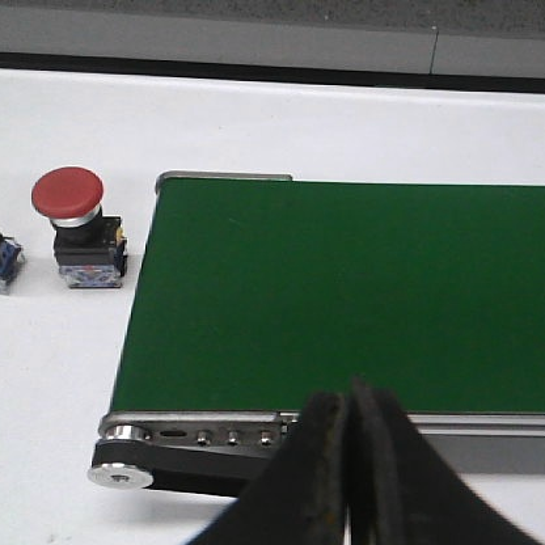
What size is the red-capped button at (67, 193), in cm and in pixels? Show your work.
Physical size ≈ 3.8 cm
Endpoints: (32, 193), (102, 193)
Size in pixels = 102 − 32 = 70 px
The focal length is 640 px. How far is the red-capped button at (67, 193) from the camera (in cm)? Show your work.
Distance = focal length × physical size ÷ size in pixels = 640 × 3.8 ÷ 70 = 34.7 cm
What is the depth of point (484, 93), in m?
0.552
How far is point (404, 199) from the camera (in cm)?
37.8
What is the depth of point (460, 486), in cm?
8.2
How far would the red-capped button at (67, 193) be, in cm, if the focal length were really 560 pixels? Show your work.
Distance = focal length × physical size ÷ size in pixels = 560 × 3.8 ÷ 70 = 30.4 cm
